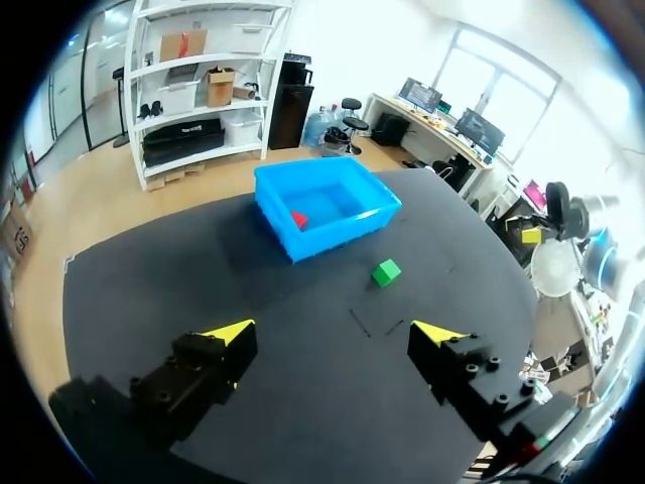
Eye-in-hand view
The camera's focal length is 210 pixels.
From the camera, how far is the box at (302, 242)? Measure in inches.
11.2 inches
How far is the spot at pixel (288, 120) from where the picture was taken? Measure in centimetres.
170.0 centimetres
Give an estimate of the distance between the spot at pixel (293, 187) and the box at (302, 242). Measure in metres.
0.168 metres
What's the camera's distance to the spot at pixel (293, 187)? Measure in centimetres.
40.4 centimetres
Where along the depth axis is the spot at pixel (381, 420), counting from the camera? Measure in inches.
7.9 inches
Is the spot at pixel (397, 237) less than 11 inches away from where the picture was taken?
No
